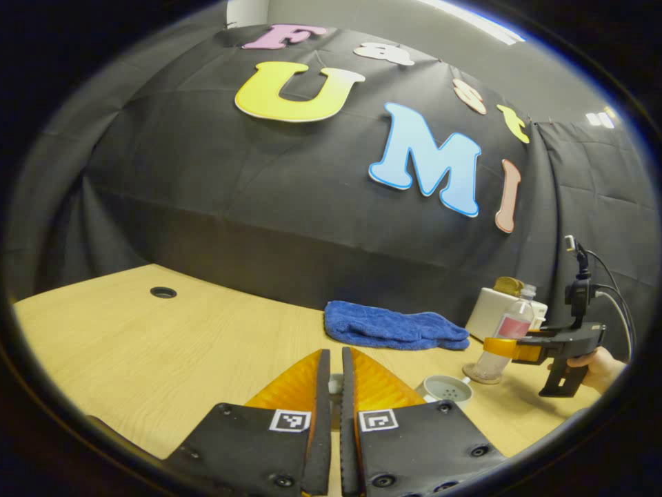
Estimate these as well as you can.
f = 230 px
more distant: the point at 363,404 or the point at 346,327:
point at 346,327
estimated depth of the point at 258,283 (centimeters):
52.0
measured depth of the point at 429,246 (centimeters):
57.0
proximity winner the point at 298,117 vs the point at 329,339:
point at 329,339
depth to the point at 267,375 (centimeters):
22.5
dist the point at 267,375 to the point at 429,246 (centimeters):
52.9
